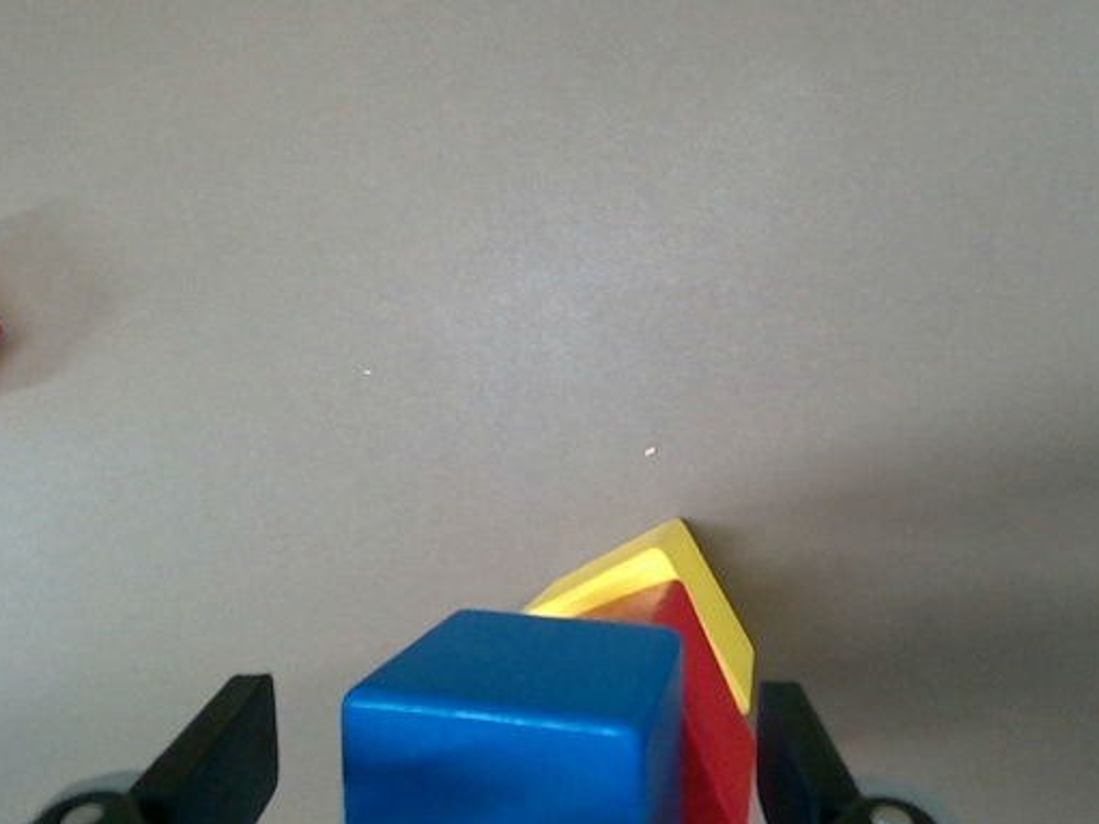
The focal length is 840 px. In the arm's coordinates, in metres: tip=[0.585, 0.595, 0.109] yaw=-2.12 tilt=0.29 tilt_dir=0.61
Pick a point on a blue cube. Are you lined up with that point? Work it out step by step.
Blue cube: at (512, 773)
Where the gripper would land: (527, 702)
Error right in the picture ≈ 0.010 m
Error up in the picture ≈ 0.003 m
Picture right, in the arm's axes = (cos(yaw), sin(yaw)) = (cos(-2.12), sin(-2.12)) = (-0.522, -0.853)
Picture up, in the arm's axes = (-sin(yaw), cos(yaw)) = (0.853, -0.522)
Move = error right × picture right + error up × picture up = 0.010 × (-0.522, -0.853) + 0.003 × (0.853, -0.522) = (-0.003, -0.010) m
Goal = tip + move = (0.585, 0.595) + (-0.003, -0.010) = (0.582, 0.585) m
Distance to move = √((-0.003)² + (-0.010)²) = 0.010 m
Lined up (within 0.02 m)? 0.010 < 0.02, so yes
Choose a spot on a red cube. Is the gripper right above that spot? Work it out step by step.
Red cube: at (710, 743)
Where the gripper would land: (527, 702)
Error right in the picture ≈ 0.034 m
Error up in the picture ≈ -0.012 m
Picture right, in the arm's axes = (cos(yaw), sin(yaw)) = (cos(-2.12), sin(-2.12)) = (-0.522, -0.853)
Picture up, in the arm's axes = (-sin(yaw), cos(yaw)) = (0.853, -0.522)
Move = error right × picture right + error up × picture up = 0.034 × (-0.522, -0.853) + (-0.012) × (0.853, -0.522) = (-0.028, -0.023) m
Goal = tip + move = (0.585, 0.595) + (-0.028, -0.023) = (0.557, 0.572) m
Distance to move = √((-0.028)² + (-0.023)²) = 0.036 m
Lined up (within 0.02 m)? 0.036 ≥ 0.02, so no
